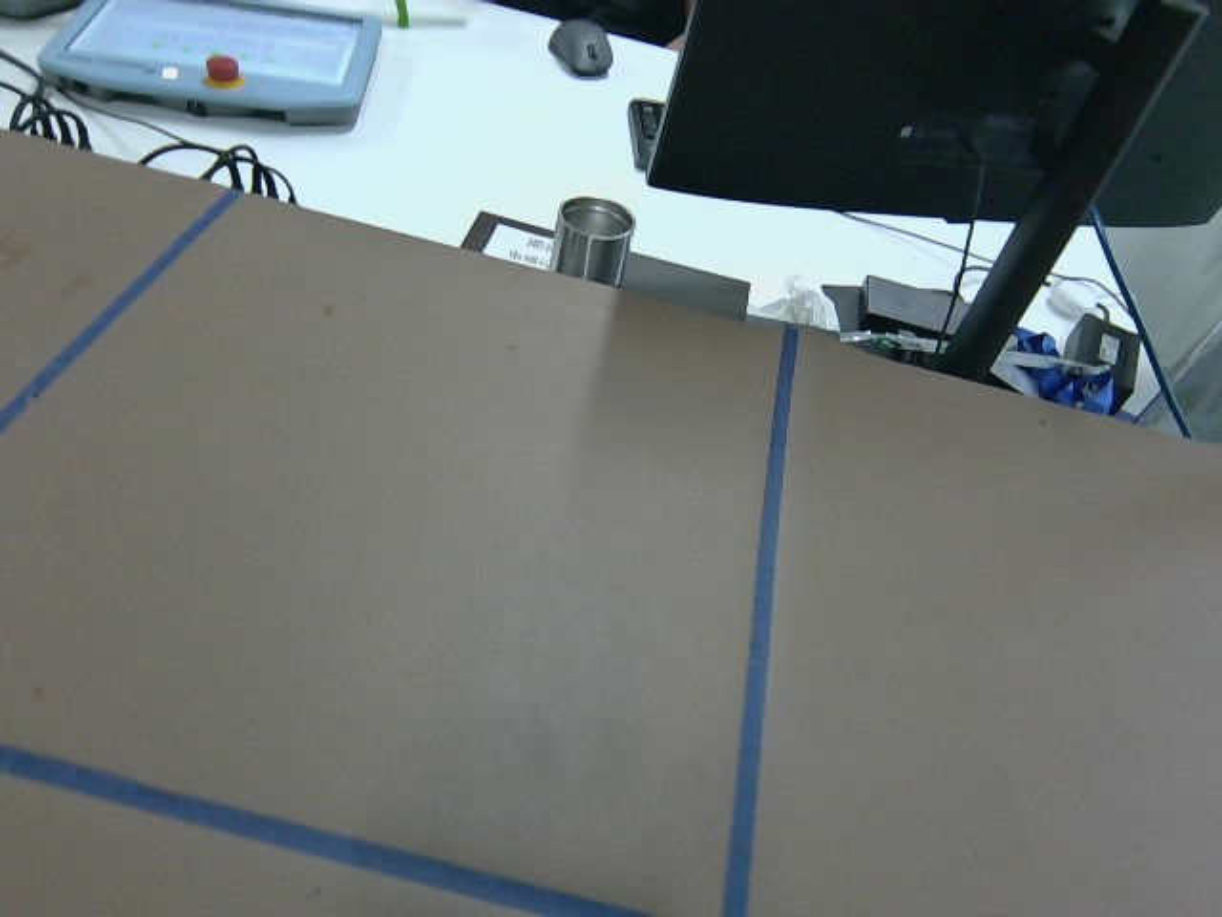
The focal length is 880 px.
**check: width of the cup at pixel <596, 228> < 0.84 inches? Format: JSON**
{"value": false}

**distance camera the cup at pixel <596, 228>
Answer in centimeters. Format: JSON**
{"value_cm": 63.9}

